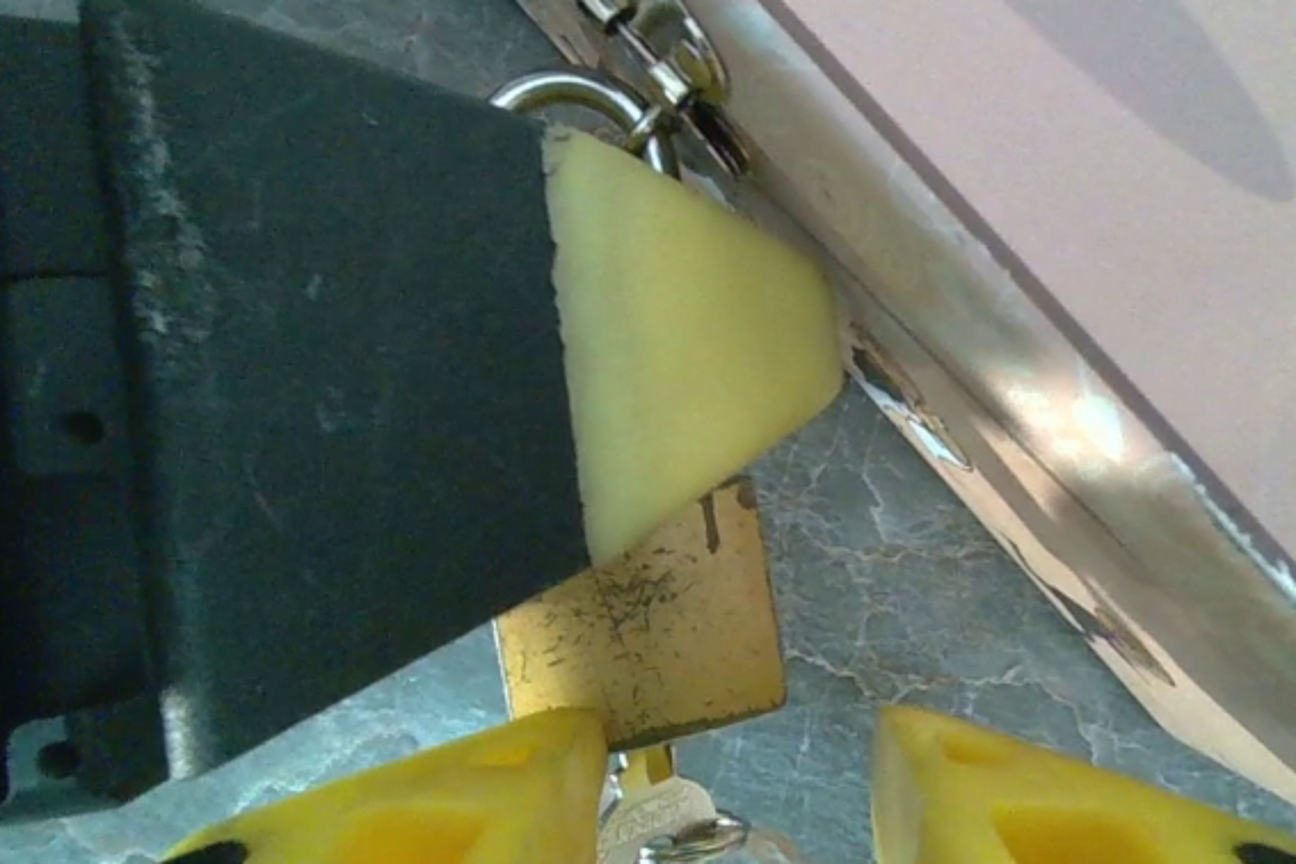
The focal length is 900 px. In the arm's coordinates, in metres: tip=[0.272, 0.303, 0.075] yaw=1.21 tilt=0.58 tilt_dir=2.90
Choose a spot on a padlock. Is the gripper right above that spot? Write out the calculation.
Padlock: at (645, 638)
Where the gripper would land: (737, 748)
Error right in the image ≈ -0.009 m
Error up in the image ≈ 0.012 m
Image right, in the arm's axes = (cos(yaw), sin(yaw)) = (cos(1.21), sin(1.21)) = (0.353, 0.936)
Image up, in the arm's axes = (-sin(yaw), cos(yaw)) = (-0.936, 0.353)
Move = error right · image right + error up · image up = -0.009 · (0.353, 0.936) + 0.012 · (-0.936, 0.353) = (-0.014, -0.004) m
New position = tip + move = (0.272, 0.303) + (-0.014, -0.004) = (0.258, 0.299) m
Distance to move = √((-0.014)² + (-0.004)²) = 0.015 m
Lined up (within 0.02 m)? 0.015 < 0.02, so yes
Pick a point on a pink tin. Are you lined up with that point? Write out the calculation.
Pink tin: at (1068, 124)
Where the gripper would land: (737, 748)
Error right in the image ≈ 0.030 m
Error up in the image ≈ 0.055 m
Image right, in the arm's axes = (cos(yaw), sin(yaw)) = (cos(1.21), sin(1.21)) = (0.353, 0.936)
Image up, in the arm's axes = (-sin(yaw), cos(yaw)) = (-0.936, 0.353)
Move = error right · image right + error up · image up = 0.030 · (0.353, 0.936) + 0.055 · (-0.936, 0.353) = (-0.041, 0.047) m
New position = tip + move = (0.272, 0.303) + (-0.041, 0.047) = (0.231, 0.350) m
Distance to move = √((-0.041)² + 0.047²) = 0.062 m
Lined up (within 0.02 m)? 0.062 ≥ 0.02, so no
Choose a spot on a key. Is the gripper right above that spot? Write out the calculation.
Key: at (652, 844)
Where the gripper would land: (737, 748)
Error right in the image ≈ -0.009 m
Error up in the image ≈ -0.012 m
Image right, in the arm's axes = (cos(yaw), sin(yaw)) = (cos(1.21), sin(1.21)) = (0.353, 0.936)
Image up, in the arm's axes = (-sin(yaw), cos(yaw)) = (-0.936, 0.353)
Move = error right · image right + error up · image up = -0.009 · (0.353, 0.936) + (-0.012) · (-0.936, 0.353) = (0.008, -0.013) m
New position = tip + move = (0.272, 0.303) + (0.008, -0.013) = (0.280, 0.290) m
Distance to move = √(0.008² + (-0.013)²) = 0.015 m
Lined up (within 0.02 m)? 0.015 < 0.02, so yes
